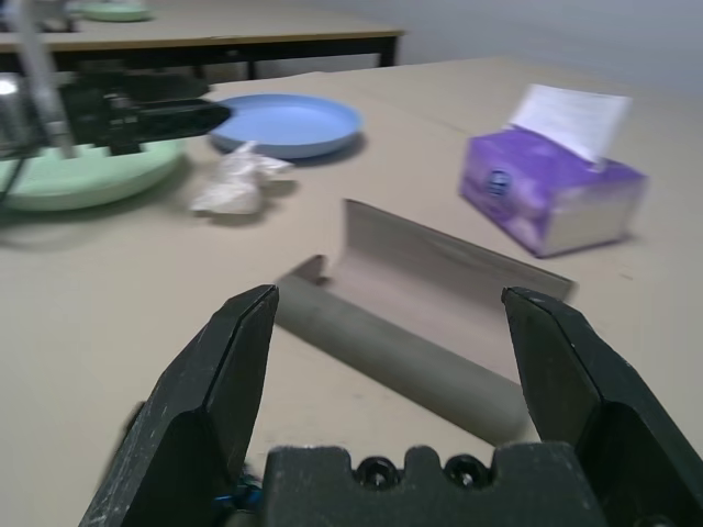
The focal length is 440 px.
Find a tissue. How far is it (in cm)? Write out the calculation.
Location: (245, 170)
Endpoints: (217, 170), (262, 201)
Apparent span = sqrt((262 - 217)^2 + (201 - 170)^2) = 55 px
Physical span: about 4.5 cm
Depth = focal length * physical span / apparent span = 440 * 4.5 / 55 = 36.0 cm
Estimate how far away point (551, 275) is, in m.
0.24
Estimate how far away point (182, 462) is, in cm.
7.4
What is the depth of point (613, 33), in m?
1.24
